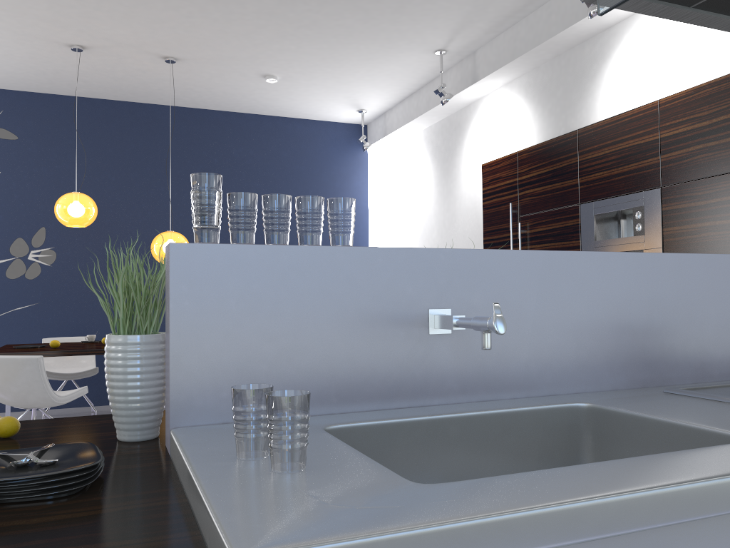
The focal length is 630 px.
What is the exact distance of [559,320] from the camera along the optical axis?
1.72 m

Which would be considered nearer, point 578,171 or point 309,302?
point 309,302

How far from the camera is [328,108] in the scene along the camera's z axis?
25.4 ft

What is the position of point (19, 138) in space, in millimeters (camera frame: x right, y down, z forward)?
(-3785, -1480, 6927)

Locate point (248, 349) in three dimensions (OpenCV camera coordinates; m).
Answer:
(-0.26, 0.17, 1.40)

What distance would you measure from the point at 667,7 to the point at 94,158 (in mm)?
6670

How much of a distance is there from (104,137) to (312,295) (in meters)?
6.66

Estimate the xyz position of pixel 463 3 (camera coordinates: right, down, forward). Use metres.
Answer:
(0.78, -2.14, 5.02)

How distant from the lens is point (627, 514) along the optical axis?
85cm

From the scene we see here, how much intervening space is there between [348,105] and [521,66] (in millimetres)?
2610

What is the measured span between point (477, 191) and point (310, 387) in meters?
5.34

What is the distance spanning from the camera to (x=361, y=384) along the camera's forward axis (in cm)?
150

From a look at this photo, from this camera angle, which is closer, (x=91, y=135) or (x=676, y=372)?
(x=676, y=372)

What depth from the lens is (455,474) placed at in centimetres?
146

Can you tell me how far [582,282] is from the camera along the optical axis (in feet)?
5.76

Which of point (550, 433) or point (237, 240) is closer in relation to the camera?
point (237, 240)

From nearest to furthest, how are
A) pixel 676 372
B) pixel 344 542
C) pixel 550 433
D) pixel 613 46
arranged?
pixel 344 542, pixel 550 433, pixel 676 372, pixel 613 46

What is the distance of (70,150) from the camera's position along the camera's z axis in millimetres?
7118

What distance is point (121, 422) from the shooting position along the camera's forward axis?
1445 mm

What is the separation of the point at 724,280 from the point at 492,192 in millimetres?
4271

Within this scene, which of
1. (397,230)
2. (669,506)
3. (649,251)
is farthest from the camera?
(397,230)

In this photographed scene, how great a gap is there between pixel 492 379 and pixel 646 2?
120 centimetres

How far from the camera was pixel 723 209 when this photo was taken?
3.83m
